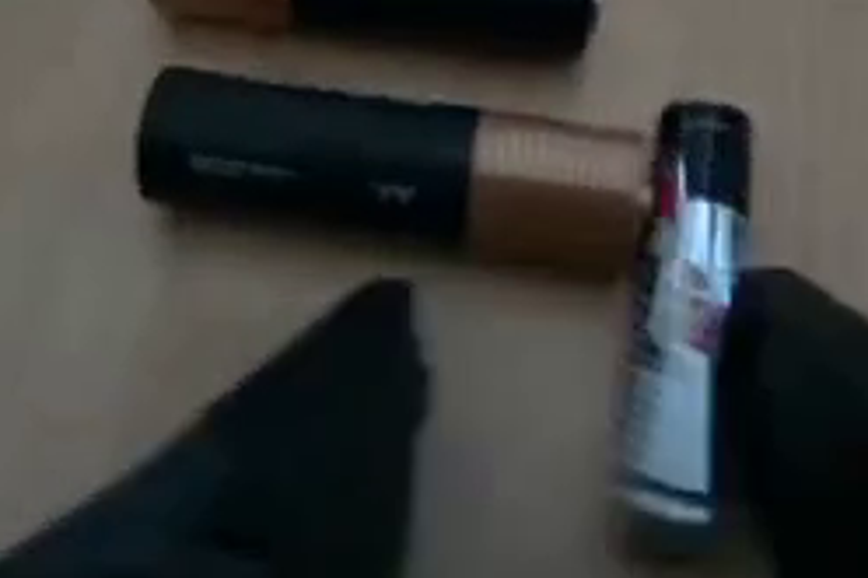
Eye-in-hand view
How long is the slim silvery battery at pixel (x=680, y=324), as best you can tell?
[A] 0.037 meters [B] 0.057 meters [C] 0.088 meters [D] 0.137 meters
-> [A] 0.037 meters
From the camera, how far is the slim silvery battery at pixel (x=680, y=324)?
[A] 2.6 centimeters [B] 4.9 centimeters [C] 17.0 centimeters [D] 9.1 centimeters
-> [D] 9.1 centimeters
